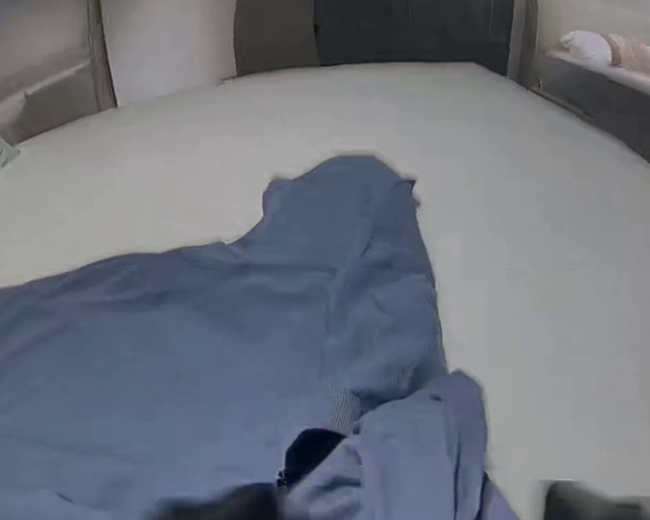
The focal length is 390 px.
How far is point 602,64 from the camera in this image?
175.1 cm

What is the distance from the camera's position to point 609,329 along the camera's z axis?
0.637 ft

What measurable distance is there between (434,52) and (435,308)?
2759 mm

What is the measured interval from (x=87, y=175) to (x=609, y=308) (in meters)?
0.715

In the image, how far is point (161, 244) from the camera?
1.114 feet

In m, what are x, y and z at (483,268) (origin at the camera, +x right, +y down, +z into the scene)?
(0.110, 0.004, 0.257)

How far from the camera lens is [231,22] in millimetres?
2264

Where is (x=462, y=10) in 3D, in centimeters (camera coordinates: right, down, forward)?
(82.7, -176.1, 225.3)

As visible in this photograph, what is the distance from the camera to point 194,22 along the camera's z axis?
88.36 inches

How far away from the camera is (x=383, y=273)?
0.804 feet

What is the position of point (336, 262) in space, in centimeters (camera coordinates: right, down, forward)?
(0.8, 0.1, 26.2)

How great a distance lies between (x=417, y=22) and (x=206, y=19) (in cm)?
138.5

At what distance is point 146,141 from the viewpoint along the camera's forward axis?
0.663m

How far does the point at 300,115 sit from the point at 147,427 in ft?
1.827

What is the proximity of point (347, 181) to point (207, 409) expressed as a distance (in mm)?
234

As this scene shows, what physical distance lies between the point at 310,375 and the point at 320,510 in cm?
8.3

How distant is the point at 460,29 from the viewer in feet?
7.658

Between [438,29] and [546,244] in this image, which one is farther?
[438,29]

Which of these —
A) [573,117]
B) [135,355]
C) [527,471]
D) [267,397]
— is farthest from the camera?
[573,117]

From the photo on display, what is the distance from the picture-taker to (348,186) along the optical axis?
346mm

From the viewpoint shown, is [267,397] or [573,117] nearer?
[267,397]

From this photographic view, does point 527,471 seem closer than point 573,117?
Yes

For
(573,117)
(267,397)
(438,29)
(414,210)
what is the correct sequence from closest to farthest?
(267,397) < (414,210) < (573,117) < (438,29)
